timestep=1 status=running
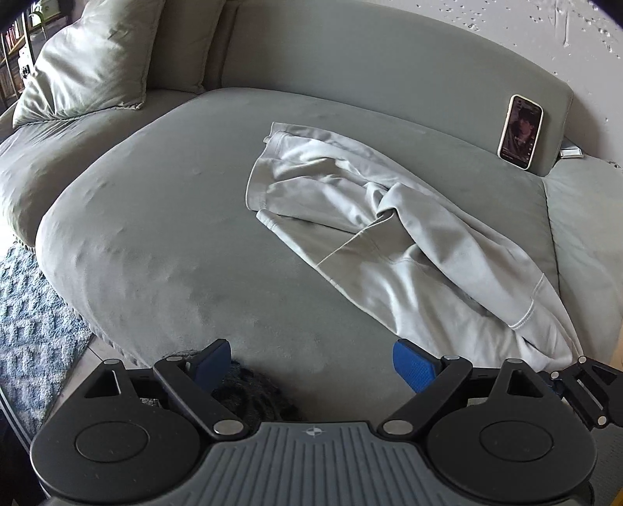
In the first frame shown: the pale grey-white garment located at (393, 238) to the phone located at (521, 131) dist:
45 centimetres
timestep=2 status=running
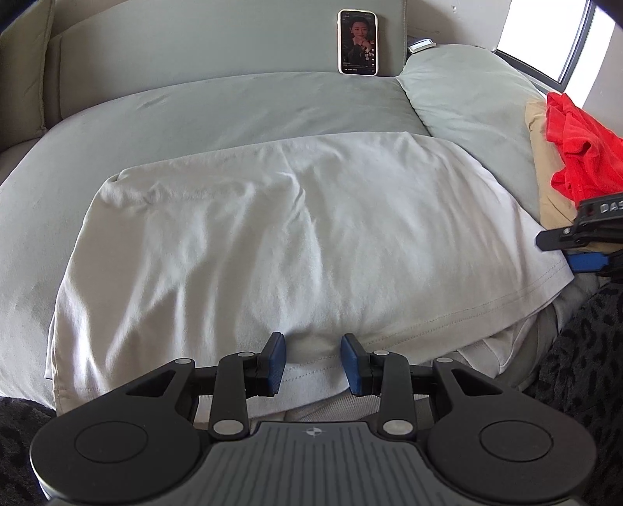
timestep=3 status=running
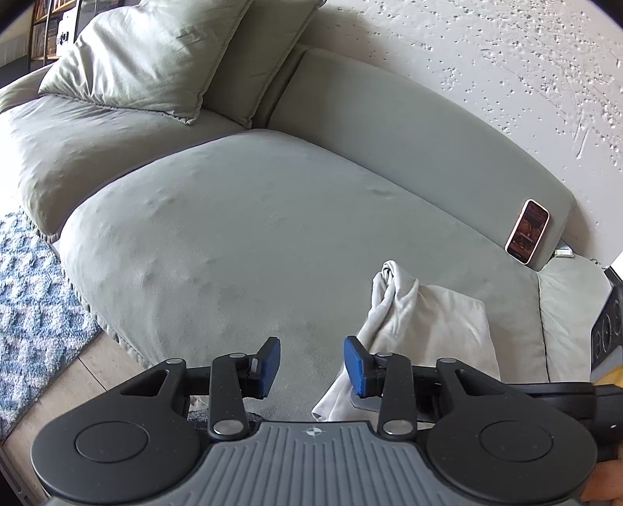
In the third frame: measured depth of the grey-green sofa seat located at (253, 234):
36 centimetres
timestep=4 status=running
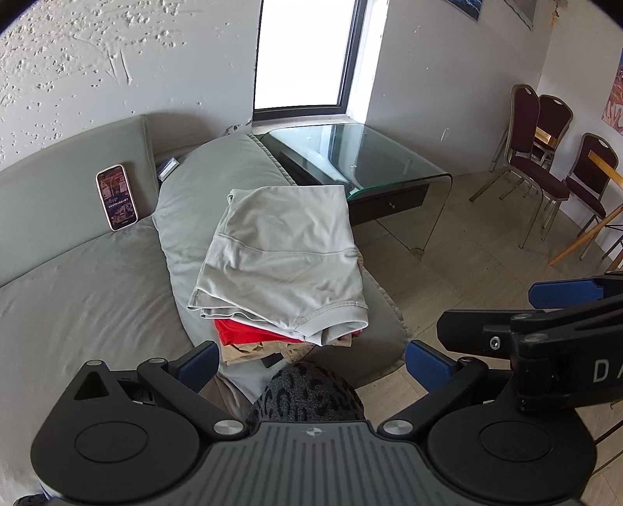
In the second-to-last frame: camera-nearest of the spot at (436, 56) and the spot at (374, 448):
the spot at (374, 448)
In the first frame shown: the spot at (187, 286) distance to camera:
24 centimetres
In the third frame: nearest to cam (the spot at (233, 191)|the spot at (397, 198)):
the spot at (233, 191)
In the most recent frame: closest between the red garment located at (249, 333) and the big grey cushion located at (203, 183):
the red garment
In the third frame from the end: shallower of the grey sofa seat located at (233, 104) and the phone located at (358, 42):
the grey sofa seat
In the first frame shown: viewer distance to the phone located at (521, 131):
43 centimetres
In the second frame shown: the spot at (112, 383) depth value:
12 centimetres
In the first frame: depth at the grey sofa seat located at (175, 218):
30 centimetres
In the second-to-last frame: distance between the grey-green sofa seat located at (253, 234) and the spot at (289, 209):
9 centimetres
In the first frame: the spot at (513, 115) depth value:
42 centimetres
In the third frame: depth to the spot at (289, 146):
60 centimetres
